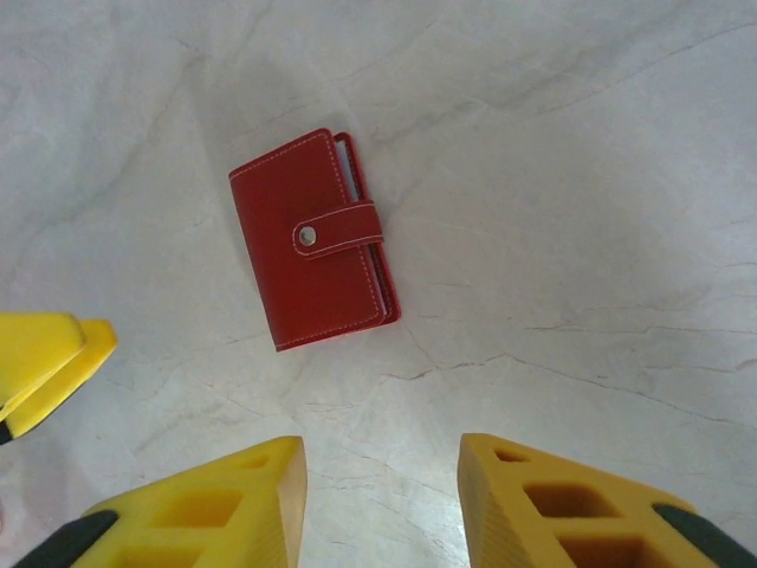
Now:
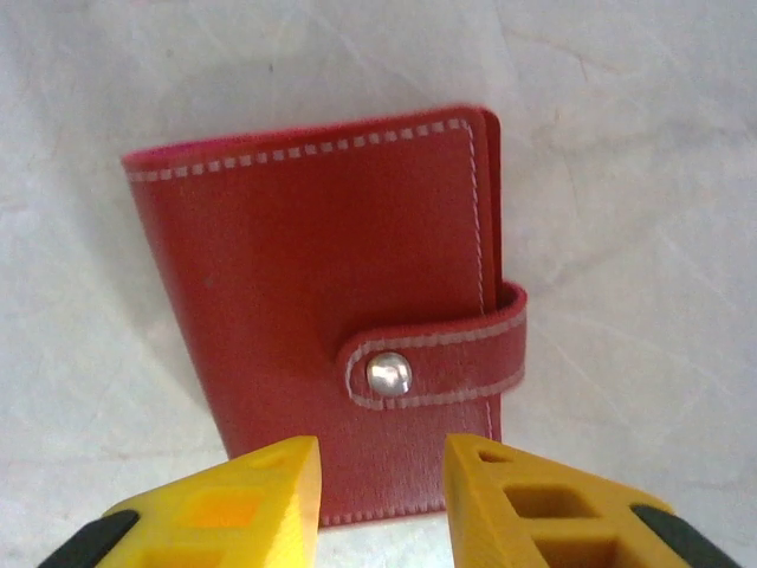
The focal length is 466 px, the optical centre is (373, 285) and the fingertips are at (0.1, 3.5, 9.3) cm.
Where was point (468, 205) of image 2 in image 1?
[330, 162]
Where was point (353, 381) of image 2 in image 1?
[295, 242]
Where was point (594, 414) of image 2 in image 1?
[448, 279]
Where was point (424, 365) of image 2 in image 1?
[320, 228]
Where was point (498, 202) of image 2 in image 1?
[353, 165]
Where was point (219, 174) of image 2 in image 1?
[251, 171]
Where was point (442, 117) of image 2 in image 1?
[315, 133]
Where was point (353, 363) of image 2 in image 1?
[294, 234]
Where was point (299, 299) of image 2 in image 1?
[277, 214]
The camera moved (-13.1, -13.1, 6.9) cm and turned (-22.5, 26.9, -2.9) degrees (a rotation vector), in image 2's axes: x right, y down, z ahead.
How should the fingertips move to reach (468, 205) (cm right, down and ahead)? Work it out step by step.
Same point in image 1: (330, 162)
Lens distortion: small
Without the rotation = (330, 162) rotated by (22.5, -26.9, 2.9) degrees = (47, -138)
Shift in x = 47 - 468 = -421 px
Pixels from centre = 47 - 373 = -326 px
Depth = (focal length · move right - pixels from centre · move ahead) / shift = (466 · (-13.1) - (-326) · 6.9) / (-421) = (-6104.6 - (-2249.4)) / (-421) = -3855.2 / (-421) = 9.2 cm
Right of the camera = (x - centre x) · depth / focal length = (468 - 373) · 9.2 / 466 = 1.9 cm
Down from the camera = (y - centre y) · depth / focal length = (205 - 285) · 9.2 / 466 = -1.6 cm
From the fingertips = (right, down, depth) - fingertips = (1.9, -1.6, 9.2) - (0.1, 3.5, 9.3) = (1.8, -5.1, -0.1) cm
If I closed now, would that point be between the fingertips? no
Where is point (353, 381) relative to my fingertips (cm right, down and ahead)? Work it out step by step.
Same point in image 1: (295, 242)
Lens distortion: small
Without the rotation = (295, 242) rotated by (22.5, -26.9, 2.9) degrees = (1, -16)
Shift in y = -16 - 381 = -397 px
Pixels from centre = -16 - 285 = -301 px
Depth = (focal length · move down - pixels from centre · move ahead) / shift = (466 · (-13.1) - (-301) · 6.9) / (-397) = (-6104.6 - (-2076.9)) / (-397) = -4027.7 / (-397) = 10.1 cm
Right of the camera = (x - centre x) · depth / focal length = (353 - 373) · 10.1 / 466 = -0.4 cm
Down from the camera = (y - centre y) · depth / focal length = (381 - 285) · 10.1 / 466 = 2.1 cm
From the fingertips = (right, down, depth) - fingertips = (-0.4, 2.1, 10.1) - (0.1, 3.5, 9.3) = (-0.5, -1.4, 0.8) cm
If I closed now, would that point be between the fingertips? maybe
